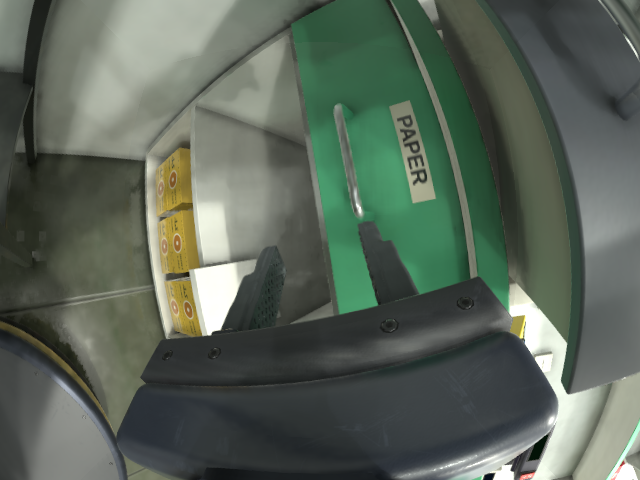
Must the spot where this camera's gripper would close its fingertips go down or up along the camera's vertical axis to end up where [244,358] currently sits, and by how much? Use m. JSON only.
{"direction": "down", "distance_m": 0.027}

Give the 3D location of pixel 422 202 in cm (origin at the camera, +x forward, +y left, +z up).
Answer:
(23.3, -10.1, 3.7)

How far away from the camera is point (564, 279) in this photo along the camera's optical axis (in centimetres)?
9.2

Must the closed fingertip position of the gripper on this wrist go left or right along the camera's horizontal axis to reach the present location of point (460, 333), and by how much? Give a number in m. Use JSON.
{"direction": "right", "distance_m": 0.032}

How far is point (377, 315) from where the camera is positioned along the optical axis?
0.063 m

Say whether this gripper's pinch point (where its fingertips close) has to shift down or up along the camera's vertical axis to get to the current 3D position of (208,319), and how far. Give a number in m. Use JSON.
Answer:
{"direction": "down", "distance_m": 0.142}

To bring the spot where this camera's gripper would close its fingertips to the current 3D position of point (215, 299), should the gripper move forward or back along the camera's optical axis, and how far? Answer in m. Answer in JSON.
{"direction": "forward", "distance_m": 0.285}

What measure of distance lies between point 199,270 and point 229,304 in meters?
0.094

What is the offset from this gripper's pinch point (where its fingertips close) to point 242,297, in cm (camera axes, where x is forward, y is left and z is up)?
(-4.5, 3.6, -2.2)

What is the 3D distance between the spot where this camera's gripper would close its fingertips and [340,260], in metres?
0.131

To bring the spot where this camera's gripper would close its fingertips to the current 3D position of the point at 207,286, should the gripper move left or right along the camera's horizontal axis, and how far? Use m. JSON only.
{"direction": "left", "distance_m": 0.209}

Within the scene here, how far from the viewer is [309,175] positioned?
2.768 ft

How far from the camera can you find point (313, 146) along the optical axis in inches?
11.55

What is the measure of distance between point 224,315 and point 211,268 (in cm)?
9.5

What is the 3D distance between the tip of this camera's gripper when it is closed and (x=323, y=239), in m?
0.158

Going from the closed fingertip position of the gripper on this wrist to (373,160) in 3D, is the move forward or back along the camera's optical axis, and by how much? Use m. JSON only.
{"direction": "forward", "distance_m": 0.100}

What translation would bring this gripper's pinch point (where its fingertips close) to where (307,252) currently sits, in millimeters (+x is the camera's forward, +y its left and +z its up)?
(610, 38, -33)

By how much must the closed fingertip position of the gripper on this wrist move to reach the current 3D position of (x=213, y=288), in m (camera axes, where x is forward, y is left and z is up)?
(0.286, 0.202, -0.087)

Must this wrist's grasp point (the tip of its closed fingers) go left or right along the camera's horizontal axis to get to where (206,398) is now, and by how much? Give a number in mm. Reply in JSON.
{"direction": "left", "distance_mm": 28}

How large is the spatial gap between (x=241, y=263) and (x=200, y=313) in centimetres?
14.1
